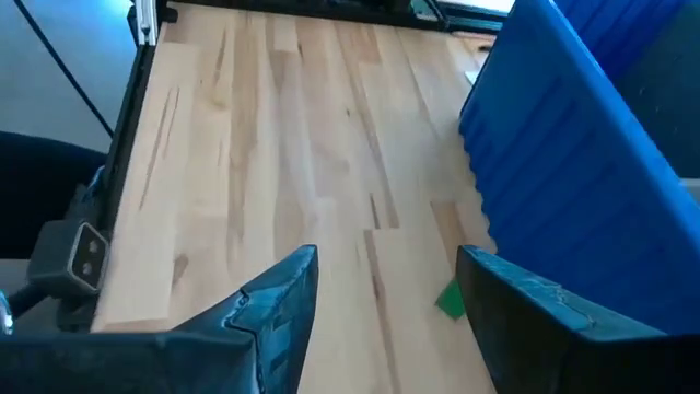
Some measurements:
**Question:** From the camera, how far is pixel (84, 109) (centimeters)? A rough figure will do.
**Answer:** 126cm

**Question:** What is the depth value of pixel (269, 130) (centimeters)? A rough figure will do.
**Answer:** 42cm

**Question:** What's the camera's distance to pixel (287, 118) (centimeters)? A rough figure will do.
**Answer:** 43cm

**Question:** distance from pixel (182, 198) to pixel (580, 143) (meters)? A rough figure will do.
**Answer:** 0.35m

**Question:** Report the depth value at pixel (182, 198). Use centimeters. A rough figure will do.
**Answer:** 34cm

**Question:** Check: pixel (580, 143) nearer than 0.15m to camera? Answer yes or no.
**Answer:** no

